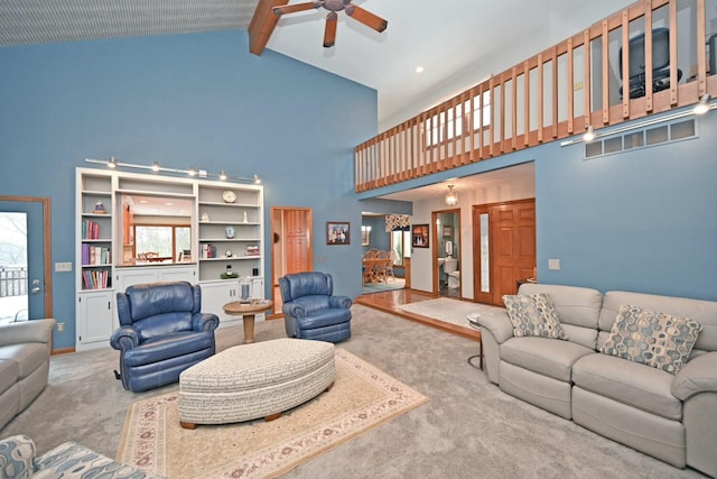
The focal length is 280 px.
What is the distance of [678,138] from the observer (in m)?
2.45

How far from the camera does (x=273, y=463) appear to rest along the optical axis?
1.80m

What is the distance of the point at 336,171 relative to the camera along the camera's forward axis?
6449 mm

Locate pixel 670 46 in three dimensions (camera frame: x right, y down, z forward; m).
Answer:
(2.71, -1.67, 2.46)

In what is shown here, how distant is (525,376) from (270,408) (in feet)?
7.08

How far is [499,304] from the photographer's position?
5.73 metres

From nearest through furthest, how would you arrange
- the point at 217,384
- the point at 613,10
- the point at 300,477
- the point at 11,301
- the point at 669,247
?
the point at 300,477, the point at 217,384, the point at 669,247, the point at 11,301, the point at 613,10

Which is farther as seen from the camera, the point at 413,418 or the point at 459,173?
the point at 459,173

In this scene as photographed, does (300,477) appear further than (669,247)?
No

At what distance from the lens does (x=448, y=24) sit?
490 centimetres

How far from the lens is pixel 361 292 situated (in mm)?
6793

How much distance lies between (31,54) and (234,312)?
4346mm

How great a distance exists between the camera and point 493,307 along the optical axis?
5645 millimetres

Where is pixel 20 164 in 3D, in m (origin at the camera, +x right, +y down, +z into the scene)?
(-4.40, -0.98, 3.69)

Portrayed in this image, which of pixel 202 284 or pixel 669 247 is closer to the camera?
pixel 669 247

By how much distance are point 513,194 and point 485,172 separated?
1.88m

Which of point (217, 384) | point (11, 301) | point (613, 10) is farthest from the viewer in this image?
point (613, 10)

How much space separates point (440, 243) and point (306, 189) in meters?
3.85

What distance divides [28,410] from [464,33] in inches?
296

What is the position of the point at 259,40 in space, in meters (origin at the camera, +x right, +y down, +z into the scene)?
(-1.76, -3.52, 5.02)

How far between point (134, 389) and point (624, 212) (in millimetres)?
4985

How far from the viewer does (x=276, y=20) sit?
445 cm

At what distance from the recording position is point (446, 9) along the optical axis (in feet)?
15.0
